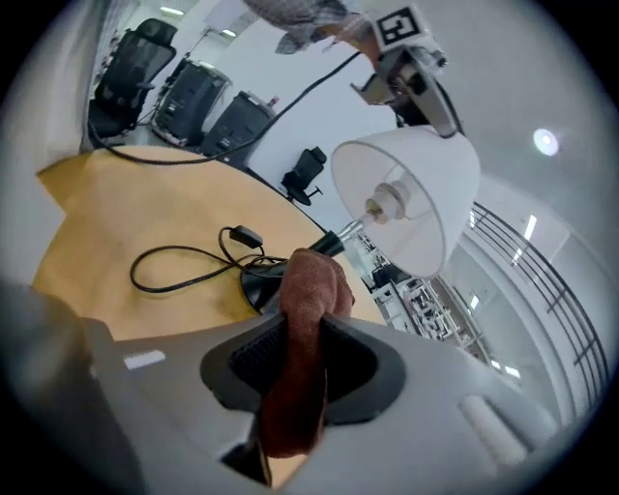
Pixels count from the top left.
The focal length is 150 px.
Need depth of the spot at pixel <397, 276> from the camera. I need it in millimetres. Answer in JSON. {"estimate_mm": 2418}
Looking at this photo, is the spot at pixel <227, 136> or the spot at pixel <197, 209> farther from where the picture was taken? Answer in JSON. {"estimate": "spot at pixel <227, 136>"}
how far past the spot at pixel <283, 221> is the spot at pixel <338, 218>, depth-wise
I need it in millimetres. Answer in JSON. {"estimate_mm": 2566}
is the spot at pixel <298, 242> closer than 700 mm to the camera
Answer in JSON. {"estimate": true}
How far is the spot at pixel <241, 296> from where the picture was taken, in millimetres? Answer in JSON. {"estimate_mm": 186}
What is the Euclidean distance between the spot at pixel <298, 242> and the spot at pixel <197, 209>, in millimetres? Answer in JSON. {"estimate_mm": 270}
